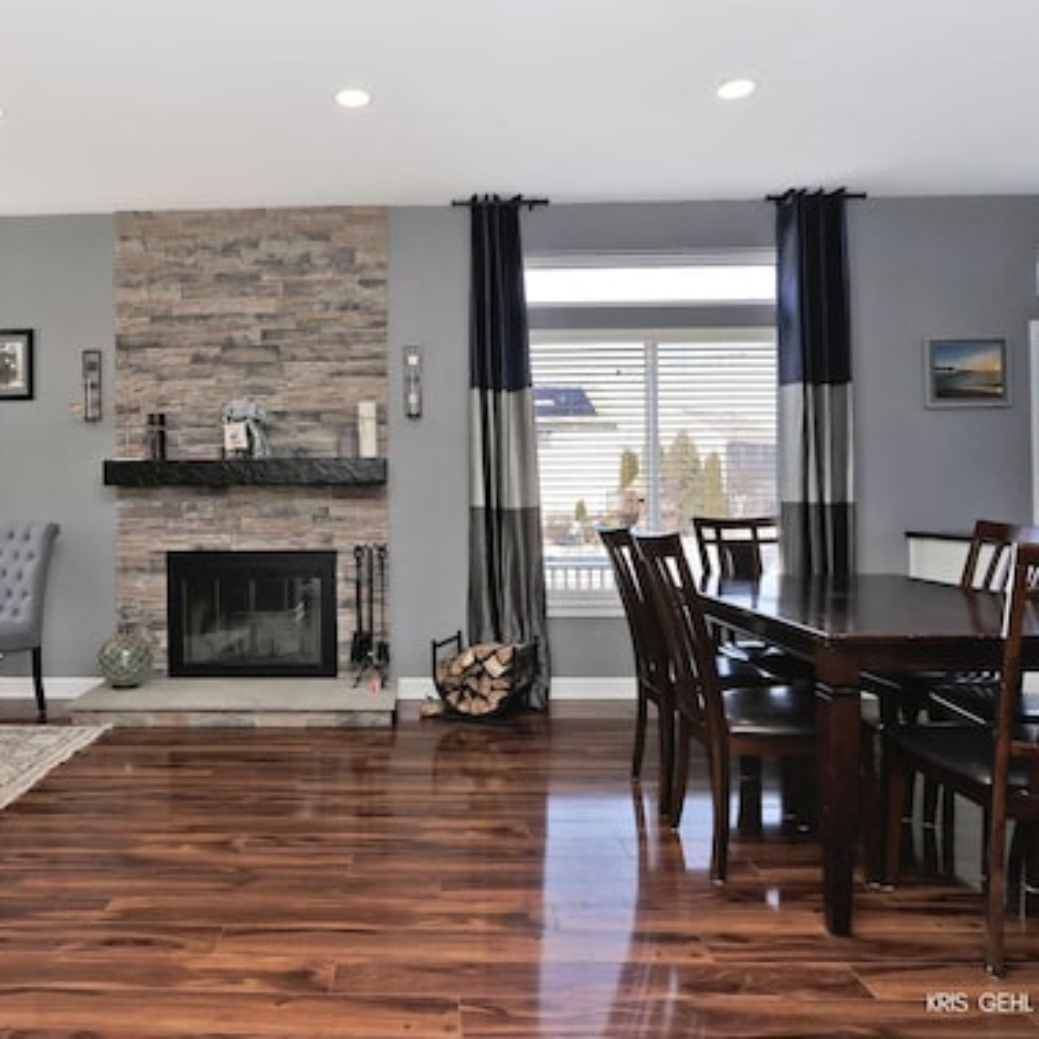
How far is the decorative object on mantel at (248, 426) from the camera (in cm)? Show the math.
Edges: (245, 396), (245, 457)
True size ≈ 34.1 cm
Size in the image = 457 - 396 = 61 px
Focal length ≈ 860 px
Depth = focal length * true size / size in the image = 860 * 34.1 / 61 = 480.8 cm
